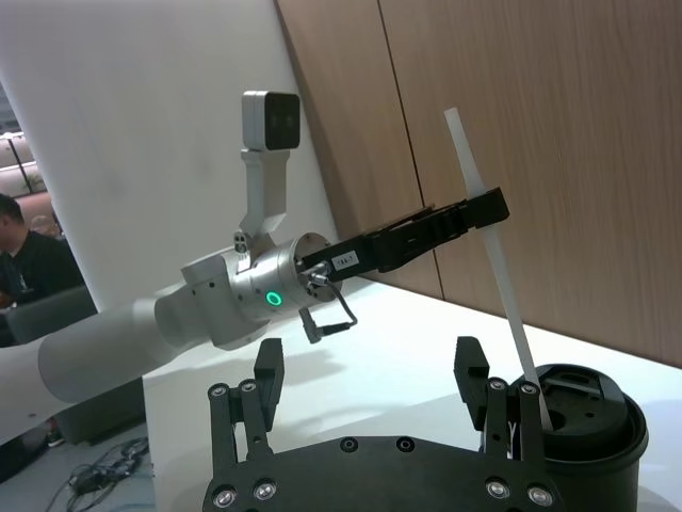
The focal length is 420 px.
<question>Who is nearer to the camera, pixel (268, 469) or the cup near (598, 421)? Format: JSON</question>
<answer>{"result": "pixel (268, 469)"}</answer>
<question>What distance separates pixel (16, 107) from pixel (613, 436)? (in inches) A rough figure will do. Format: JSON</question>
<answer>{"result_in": 36}</answer>
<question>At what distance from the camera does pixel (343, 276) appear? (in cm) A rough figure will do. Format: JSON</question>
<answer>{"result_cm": 29}</answer>
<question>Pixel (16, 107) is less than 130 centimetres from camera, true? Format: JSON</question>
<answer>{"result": true}</answer>
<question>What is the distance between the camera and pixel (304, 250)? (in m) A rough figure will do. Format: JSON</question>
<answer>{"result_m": 0.32}</answer>
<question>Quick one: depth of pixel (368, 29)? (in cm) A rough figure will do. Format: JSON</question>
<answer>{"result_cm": 66}</answer>
